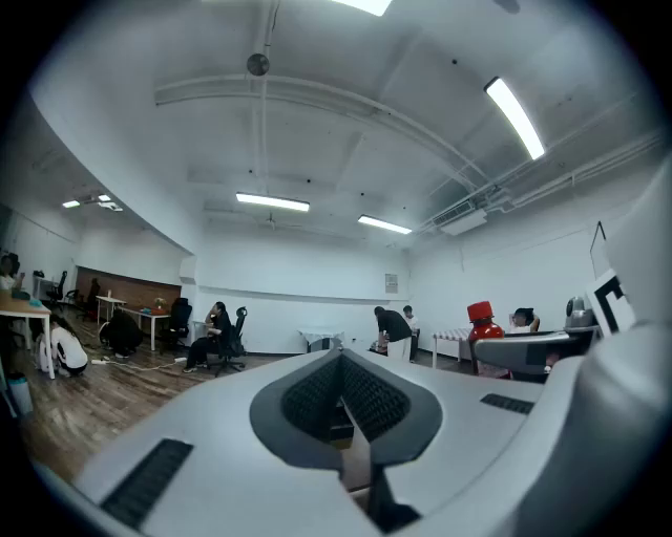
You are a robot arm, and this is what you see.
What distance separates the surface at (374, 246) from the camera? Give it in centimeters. 480.5 cm
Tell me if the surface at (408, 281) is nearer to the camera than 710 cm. yes
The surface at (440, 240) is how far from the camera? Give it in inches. 156.9 in
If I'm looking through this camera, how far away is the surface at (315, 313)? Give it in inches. 156.2 in
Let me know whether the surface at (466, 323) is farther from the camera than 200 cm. yes
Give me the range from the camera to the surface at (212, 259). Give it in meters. 3.356 m
